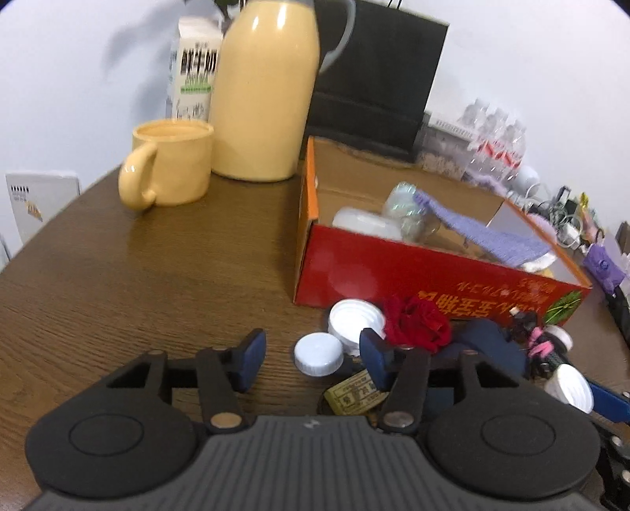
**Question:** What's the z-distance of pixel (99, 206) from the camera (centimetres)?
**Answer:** 26.4 cm

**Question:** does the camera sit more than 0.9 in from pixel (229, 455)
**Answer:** yes

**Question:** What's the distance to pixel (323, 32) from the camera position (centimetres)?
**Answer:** 38.5 cm

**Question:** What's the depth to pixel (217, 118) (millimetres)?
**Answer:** 337 mm

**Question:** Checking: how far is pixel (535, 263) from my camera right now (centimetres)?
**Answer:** 21.6 cm

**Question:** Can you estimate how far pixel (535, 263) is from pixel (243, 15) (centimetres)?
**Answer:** 43.1 cm

